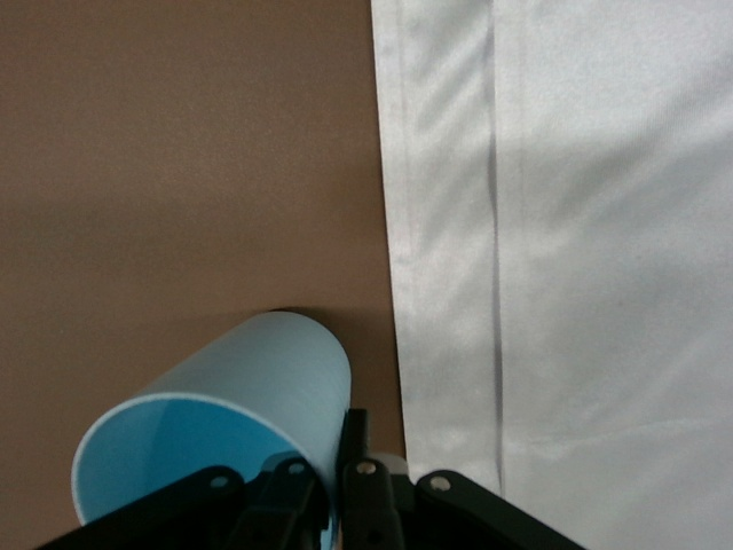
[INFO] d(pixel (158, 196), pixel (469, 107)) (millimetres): 130
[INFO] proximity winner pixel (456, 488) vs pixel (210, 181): pixel (456, 488)
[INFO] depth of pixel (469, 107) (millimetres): 167
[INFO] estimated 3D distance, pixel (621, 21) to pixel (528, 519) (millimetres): 166
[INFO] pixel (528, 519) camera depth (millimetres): 97
